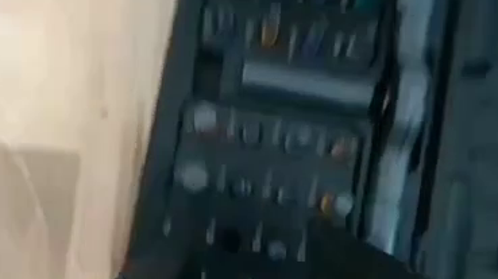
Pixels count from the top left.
Input: Tell me the sideways distance I'd have to cover to line up with the black tool case @ (402, 95). Answer in cm.
Output: right by 5.4 cm
Input: Give the up/down error between the gripper's forward axis and the black tool case @ (402, 95), measured in the wrist camera view. Answer in cm.
Output: up by 2.8 cm
